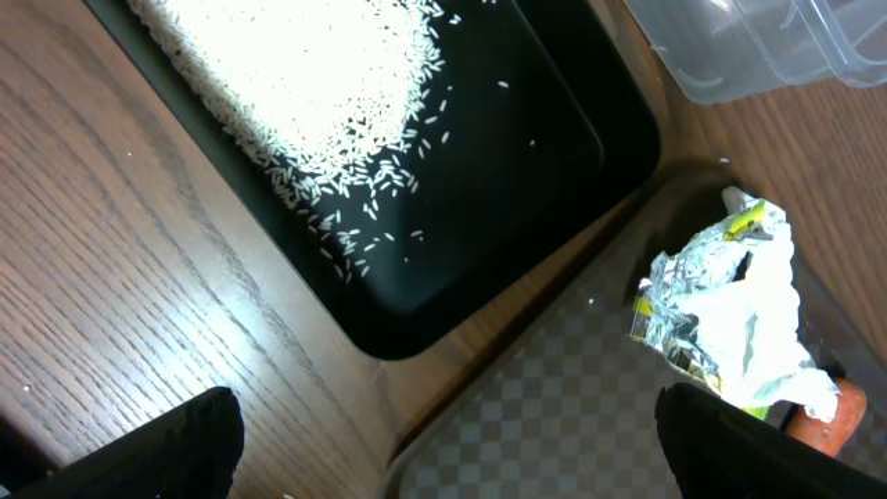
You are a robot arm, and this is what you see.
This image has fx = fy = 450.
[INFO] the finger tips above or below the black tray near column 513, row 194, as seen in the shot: below
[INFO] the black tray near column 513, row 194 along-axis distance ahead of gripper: 172 millimeters
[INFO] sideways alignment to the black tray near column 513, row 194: right 38 millimeters
